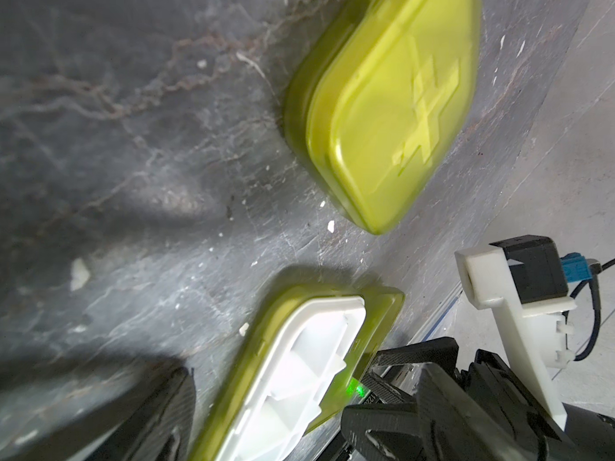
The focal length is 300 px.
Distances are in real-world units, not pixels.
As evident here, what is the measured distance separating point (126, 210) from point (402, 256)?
0.185m

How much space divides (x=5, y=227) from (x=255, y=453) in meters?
0.116

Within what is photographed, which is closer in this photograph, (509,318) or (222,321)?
(222,321)

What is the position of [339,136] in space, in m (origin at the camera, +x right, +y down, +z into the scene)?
(0.007, -0.021, 0.070)

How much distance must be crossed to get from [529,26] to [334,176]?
21.2cm

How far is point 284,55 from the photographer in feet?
0.232

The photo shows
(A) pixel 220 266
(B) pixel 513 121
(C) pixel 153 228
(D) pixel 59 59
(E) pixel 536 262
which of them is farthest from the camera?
(B) pixel 513 121

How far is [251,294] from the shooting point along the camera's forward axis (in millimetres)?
104

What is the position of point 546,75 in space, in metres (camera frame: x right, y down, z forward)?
(0.240, -0.147, 0.292)

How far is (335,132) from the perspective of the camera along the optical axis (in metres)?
0.069

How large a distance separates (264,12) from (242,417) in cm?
11.9

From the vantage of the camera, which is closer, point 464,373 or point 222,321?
point 222,321

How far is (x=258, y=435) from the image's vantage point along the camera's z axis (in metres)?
0.120

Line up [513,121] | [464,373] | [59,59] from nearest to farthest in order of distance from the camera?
[59,59]
[464,373]
[513,121]

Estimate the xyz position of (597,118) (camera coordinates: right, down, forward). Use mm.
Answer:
(352, -128, 356)

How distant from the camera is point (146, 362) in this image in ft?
0.274

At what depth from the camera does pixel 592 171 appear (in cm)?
37.7

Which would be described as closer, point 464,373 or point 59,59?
point 59,59

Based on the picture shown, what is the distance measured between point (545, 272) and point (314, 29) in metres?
0.155

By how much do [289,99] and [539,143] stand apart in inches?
18.40

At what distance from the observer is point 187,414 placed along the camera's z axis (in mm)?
92

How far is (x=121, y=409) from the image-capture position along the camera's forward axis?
8.5 centimetres

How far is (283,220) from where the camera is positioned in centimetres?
9.9
